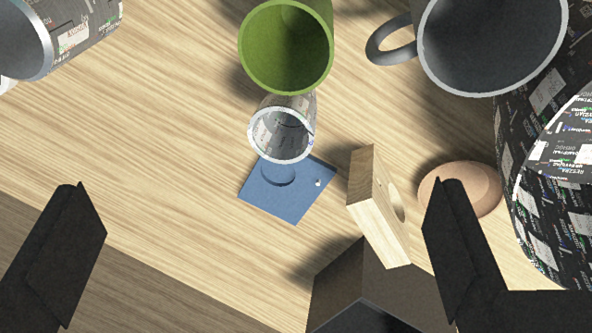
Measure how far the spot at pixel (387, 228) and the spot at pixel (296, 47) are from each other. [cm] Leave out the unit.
17.9
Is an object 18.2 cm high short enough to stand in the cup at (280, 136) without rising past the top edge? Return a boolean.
false
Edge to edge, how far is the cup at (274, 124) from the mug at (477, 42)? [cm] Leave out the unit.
6.3
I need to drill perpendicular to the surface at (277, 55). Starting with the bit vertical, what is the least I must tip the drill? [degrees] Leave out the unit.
84
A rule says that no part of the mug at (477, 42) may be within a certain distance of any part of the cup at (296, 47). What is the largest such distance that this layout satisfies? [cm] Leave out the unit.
2.4
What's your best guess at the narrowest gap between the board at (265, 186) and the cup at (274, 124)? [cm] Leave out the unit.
4.2
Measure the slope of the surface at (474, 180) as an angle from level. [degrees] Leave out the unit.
0
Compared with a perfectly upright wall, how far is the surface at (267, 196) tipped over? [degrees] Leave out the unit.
90
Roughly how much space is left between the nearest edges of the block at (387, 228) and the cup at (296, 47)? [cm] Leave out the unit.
11.5
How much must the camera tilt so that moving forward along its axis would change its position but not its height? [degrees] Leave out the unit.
52
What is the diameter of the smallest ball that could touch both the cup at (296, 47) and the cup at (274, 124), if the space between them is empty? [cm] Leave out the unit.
1.4
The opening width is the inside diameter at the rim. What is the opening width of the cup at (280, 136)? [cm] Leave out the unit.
4.7
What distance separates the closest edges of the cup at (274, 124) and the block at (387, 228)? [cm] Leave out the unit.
6.2
